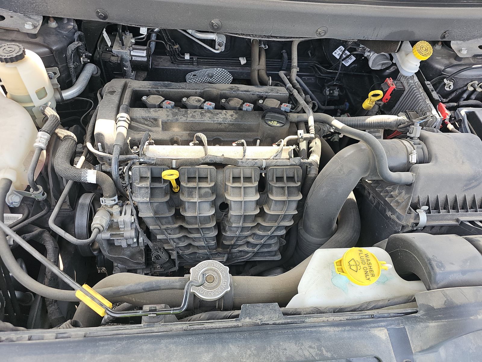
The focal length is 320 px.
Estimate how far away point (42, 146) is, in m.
0.674
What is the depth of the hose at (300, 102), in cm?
80.7
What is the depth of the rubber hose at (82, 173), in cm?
68.9
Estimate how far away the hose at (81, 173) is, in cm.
68.9
